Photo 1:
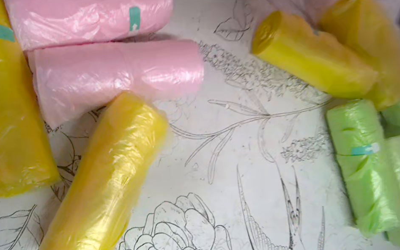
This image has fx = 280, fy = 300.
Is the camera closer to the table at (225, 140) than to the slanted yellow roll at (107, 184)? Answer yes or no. no
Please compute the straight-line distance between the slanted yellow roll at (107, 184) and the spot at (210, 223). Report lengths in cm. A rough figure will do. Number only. 13
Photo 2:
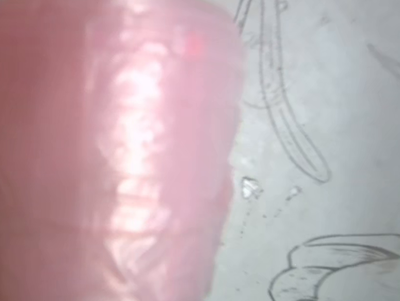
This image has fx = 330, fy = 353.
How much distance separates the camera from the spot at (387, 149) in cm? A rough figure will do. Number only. 13
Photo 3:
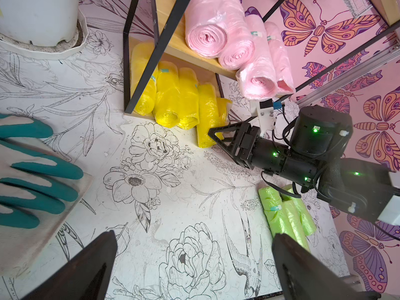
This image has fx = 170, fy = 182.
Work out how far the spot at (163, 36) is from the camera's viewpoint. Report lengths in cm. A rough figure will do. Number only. 19
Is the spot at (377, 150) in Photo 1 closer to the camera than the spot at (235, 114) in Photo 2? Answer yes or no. no
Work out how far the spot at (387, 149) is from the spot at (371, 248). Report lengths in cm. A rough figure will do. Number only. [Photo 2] 3
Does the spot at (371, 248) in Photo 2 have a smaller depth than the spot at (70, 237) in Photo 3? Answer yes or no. yes
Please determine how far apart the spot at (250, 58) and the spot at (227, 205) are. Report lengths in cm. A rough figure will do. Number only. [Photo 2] 4
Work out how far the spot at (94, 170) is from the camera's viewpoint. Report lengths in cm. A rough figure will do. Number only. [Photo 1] 20
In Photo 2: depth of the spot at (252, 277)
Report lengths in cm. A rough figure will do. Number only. 13
